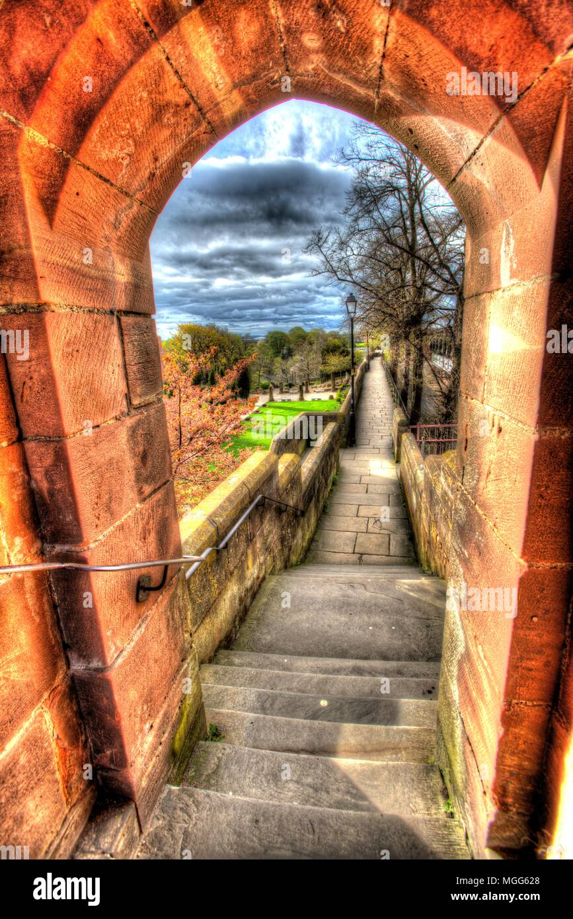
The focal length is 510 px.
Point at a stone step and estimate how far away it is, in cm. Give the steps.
Pixel: (289, 830)
Edges: (151, 824), (462, 841)
Size in pixels = √((462 − 151)² + (841 − 824)²) = 311 px
Real size ≈ 130.0 cm
Depth = focal length × real size / size in pixels = 510 × 130.0 / 311 = 213.2 cm
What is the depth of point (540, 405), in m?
1.586
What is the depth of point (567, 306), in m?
1.514
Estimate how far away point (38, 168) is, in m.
1.489
